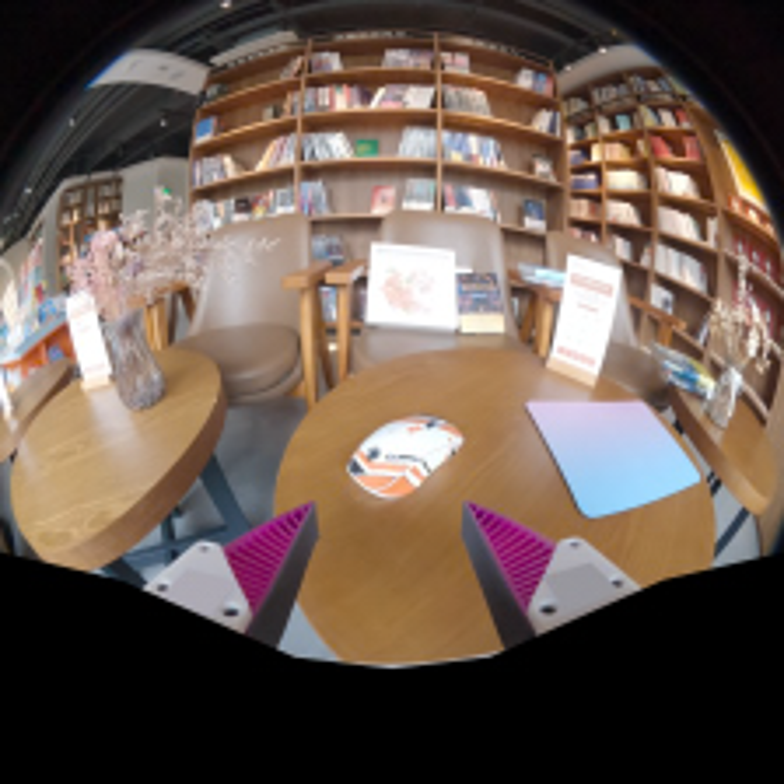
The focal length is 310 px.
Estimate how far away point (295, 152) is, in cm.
133.7
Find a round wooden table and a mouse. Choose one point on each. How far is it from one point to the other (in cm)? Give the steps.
Round wooden table: at (334, 526), depth ~ 23.9 cm
Mouse: at (407, 456), depth ~ 27.3 cm
Difference across the image ~ 8.4 cm
Depth difference = 27.3 - 23.9 = 3.4 cm
Total distance = sqrt(difference across the image**2 + depth difference**2) = sqrt(8.4**2 + 3.4**2) = 9.1 cm
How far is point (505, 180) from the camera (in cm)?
161.0
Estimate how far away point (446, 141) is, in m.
1.335
